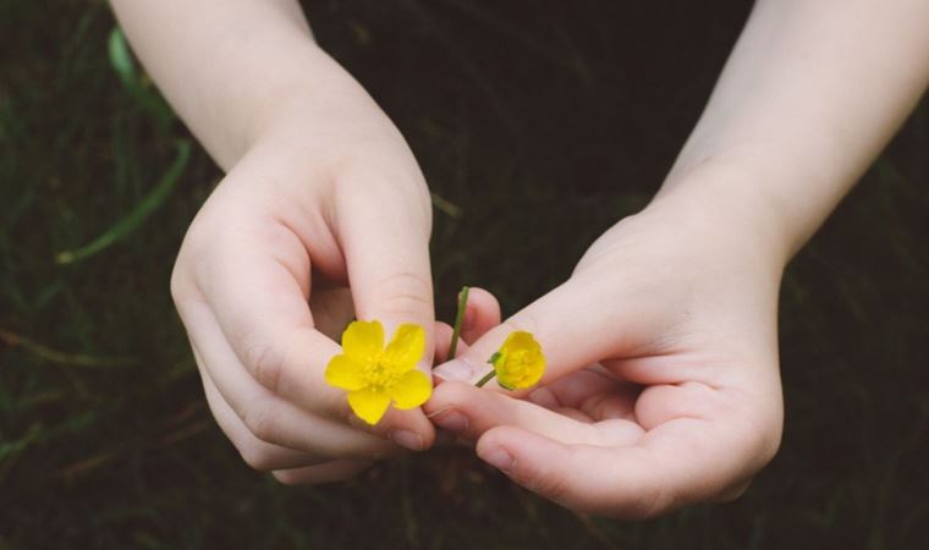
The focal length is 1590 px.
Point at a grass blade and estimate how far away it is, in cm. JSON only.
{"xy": [135, 213], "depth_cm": 65.9}
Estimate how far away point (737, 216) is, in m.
0.512
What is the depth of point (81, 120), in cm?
74.6
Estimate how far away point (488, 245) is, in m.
0.717
